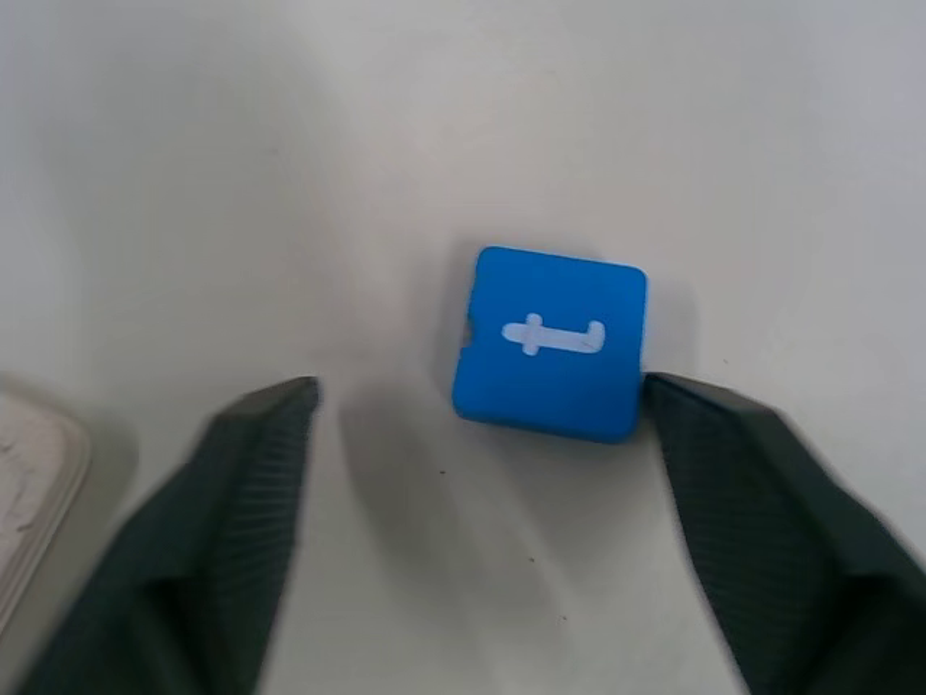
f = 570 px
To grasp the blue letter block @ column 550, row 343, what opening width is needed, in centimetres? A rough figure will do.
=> roughly 3 centimetres
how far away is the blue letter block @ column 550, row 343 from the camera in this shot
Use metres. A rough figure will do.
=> roughly 0.10 metres
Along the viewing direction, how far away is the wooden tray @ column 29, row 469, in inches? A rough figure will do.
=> roughly 4 inches
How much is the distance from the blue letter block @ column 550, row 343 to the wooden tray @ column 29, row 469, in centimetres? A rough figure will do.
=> roughly 10 centimetres
